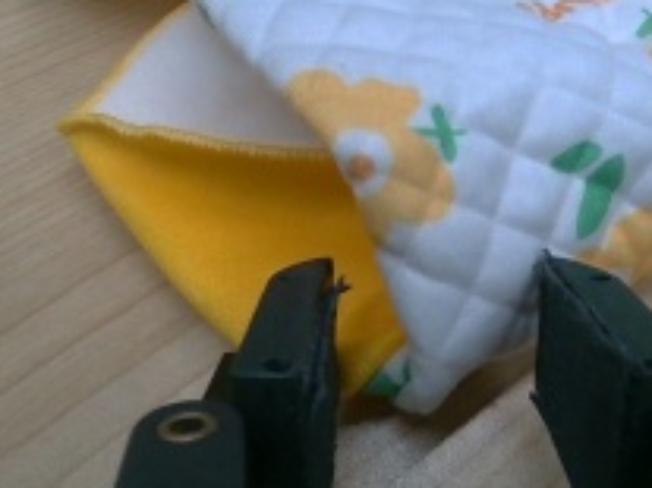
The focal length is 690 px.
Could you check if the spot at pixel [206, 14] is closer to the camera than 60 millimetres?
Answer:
No.
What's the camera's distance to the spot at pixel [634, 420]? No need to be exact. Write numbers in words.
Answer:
Sixty-seven millimetres.
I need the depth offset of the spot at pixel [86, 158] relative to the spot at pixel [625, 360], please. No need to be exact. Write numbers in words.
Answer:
Sixty-seven millimetres.
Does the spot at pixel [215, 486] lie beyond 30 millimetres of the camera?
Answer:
Yes.
